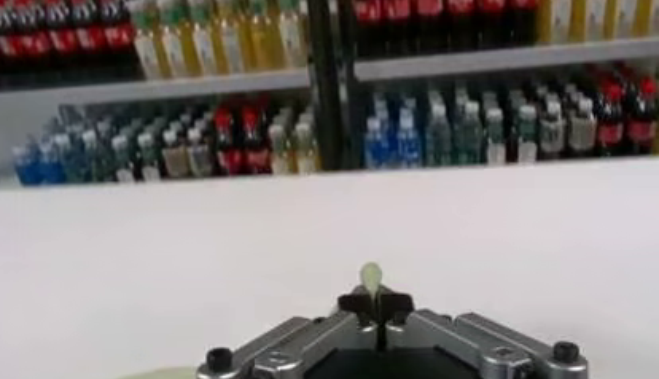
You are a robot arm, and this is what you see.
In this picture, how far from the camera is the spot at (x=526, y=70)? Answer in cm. 142
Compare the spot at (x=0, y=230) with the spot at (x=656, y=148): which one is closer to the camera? spot at (x=0, y=230)
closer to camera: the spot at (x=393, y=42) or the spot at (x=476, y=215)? spot at (x=476, y=215)
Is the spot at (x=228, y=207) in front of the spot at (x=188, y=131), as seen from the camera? Yes
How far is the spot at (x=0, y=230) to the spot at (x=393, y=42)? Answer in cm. 92
